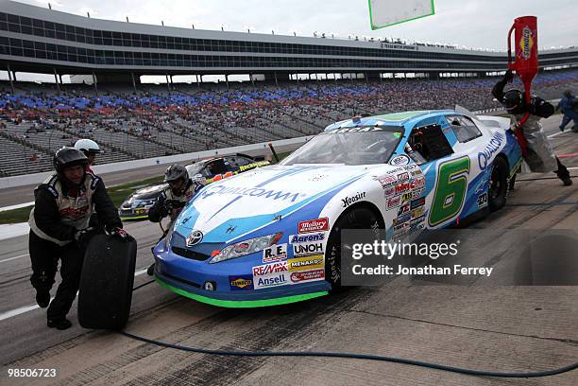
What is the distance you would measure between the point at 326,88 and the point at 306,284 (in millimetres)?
68685

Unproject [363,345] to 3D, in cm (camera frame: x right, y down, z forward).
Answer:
(49, 101, 286)

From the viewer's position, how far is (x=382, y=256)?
4.01m

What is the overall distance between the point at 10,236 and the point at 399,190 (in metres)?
8.72

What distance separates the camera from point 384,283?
393cm

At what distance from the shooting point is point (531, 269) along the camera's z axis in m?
3.86

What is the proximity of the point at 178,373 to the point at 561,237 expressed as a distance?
159 inches

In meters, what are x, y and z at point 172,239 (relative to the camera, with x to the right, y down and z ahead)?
(-1.06, 0.43, 3.94)

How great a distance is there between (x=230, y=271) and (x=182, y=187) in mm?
1904

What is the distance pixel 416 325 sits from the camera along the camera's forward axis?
3066 mm

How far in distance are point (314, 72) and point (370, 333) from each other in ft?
246

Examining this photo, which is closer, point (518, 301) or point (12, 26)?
point (518, 301)

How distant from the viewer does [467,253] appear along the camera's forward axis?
4.46 meters

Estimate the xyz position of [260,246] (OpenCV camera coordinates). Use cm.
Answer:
(-22, 41, 334)

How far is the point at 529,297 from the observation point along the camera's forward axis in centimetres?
335

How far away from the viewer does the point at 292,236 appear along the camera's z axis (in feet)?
11.1

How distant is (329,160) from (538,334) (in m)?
2.64

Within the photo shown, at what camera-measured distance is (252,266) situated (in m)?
3.29

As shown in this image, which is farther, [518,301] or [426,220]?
[426,220]

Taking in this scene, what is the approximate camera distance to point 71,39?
1804 inches

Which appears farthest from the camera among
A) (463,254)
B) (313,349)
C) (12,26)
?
(12,26)

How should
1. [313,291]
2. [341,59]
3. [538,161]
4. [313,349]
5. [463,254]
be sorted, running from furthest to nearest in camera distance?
[341,59]
[538,161]
[463,254]
[313,291]
[313,349]

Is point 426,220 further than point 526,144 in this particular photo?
No
